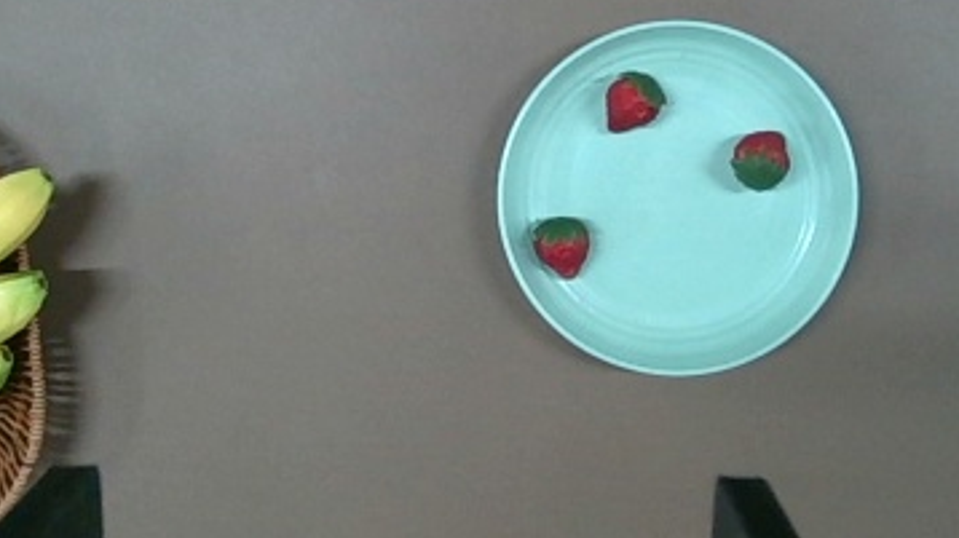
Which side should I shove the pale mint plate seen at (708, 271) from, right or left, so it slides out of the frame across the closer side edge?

Left

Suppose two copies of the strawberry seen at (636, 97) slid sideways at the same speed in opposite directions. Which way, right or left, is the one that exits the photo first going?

Right

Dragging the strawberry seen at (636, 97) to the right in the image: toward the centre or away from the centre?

Away from the centre

